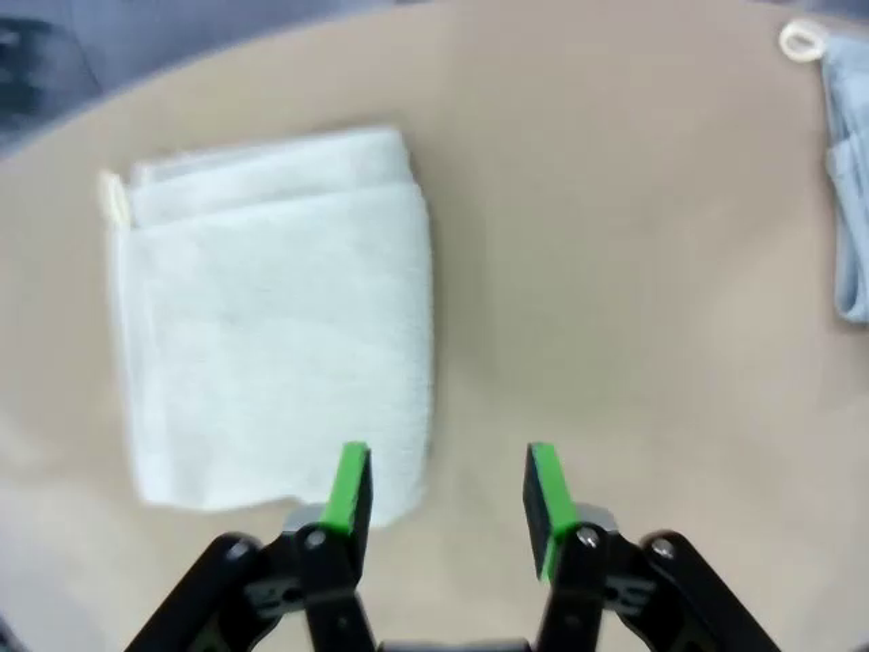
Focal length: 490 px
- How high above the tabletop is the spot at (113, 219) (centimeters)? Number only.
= 0.0
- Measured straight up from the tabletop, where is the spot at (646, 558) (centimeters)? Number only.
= 16.2
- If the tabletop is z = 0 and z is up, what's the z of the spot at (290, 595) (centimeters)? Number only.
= 16.8
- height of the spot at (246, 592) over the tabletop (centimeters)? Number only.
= 17.4
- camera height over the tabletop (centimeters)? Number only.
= 24.2
